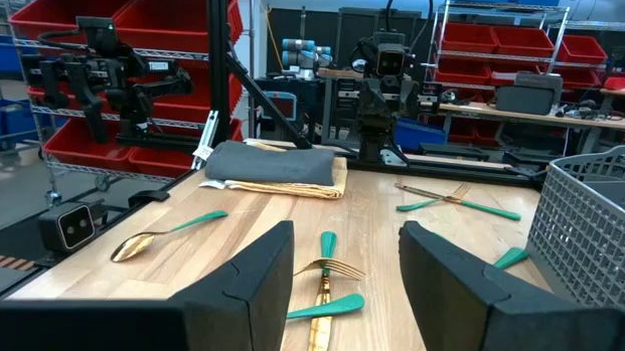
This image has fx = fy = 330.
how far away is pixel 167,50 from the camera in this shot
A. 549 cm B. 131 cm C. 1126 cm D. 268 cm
B. 131 cm
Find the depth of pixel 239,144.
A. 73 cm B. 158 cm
A. 73 cm
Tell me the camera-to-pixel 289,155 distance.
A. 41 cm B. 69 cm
B. 69 cm
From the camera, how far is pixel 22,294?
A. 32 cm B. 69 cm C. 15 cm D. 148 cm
A. 32 cm
